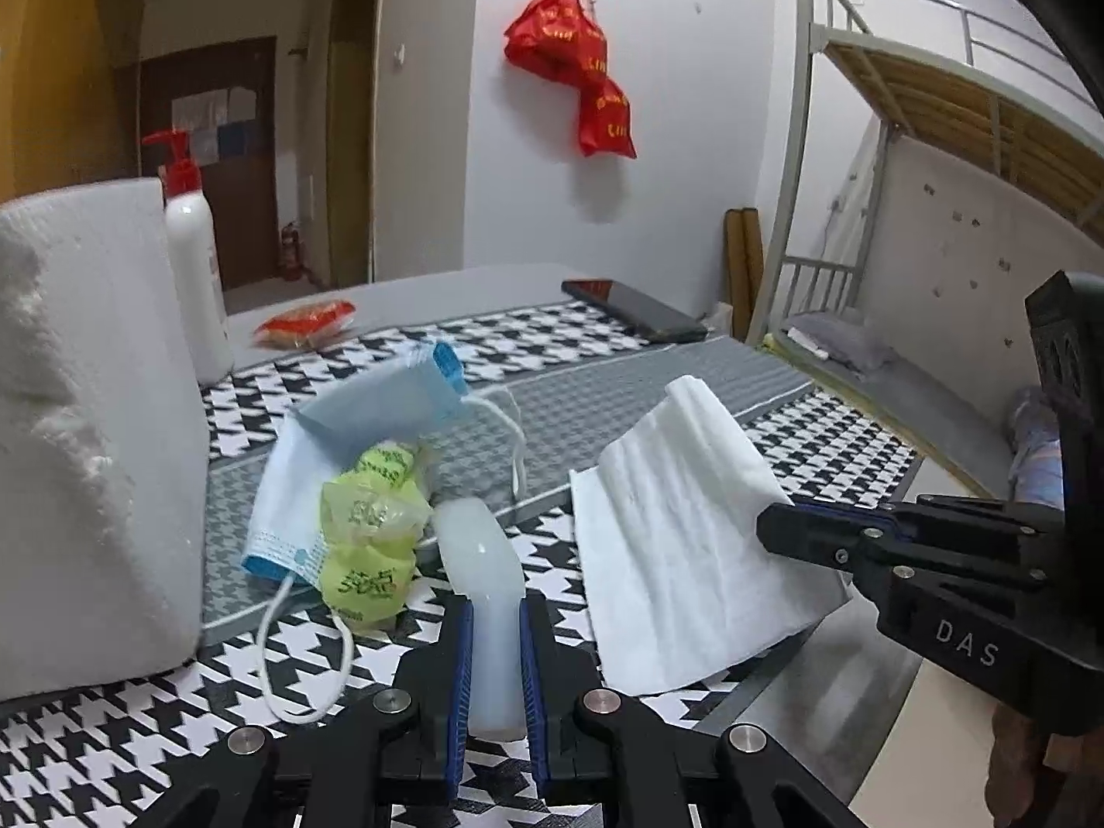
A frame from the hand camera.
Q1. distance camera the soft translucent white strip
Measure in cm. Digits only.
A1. 13.0

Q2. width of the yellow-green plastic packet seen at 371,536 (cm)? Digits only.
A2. 3.6

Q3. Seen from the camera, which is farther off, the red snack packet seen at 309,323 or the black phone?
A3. black phone

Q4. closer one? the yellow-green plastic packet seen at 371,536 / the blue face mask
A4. yellow-green plastic packet

